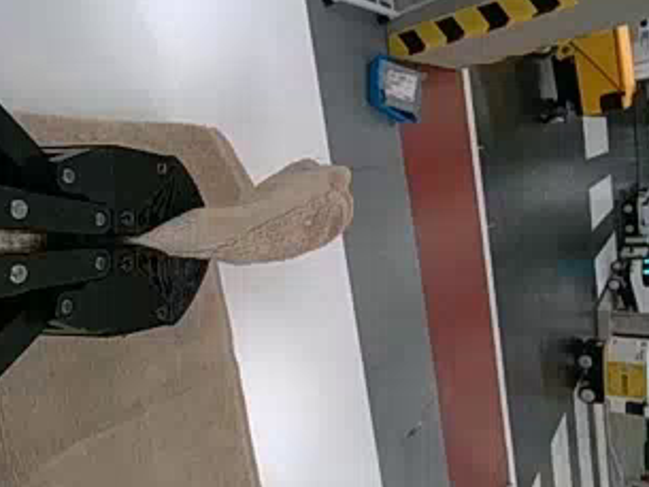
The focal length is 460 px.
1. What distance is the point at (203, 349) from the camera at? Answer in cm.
Somewhere near 35.5 centimeters.
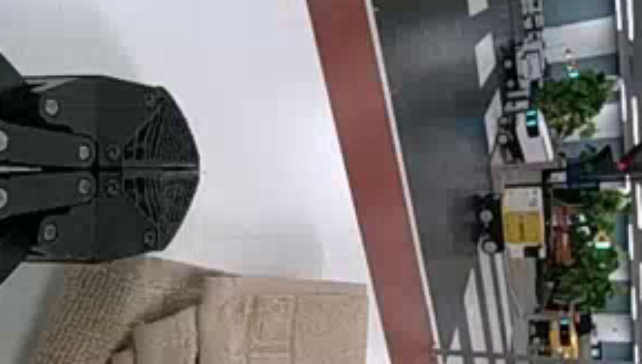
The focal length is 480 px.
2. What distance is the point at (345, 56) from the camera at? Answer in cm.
Somewhere near 255.1 centimeters.
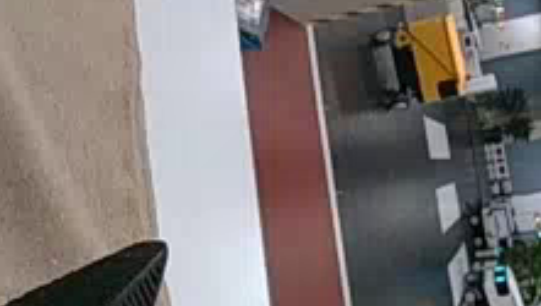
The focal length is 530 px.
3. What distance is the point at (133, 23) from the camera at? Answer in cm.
Somewhere near 40.9 centimeters.
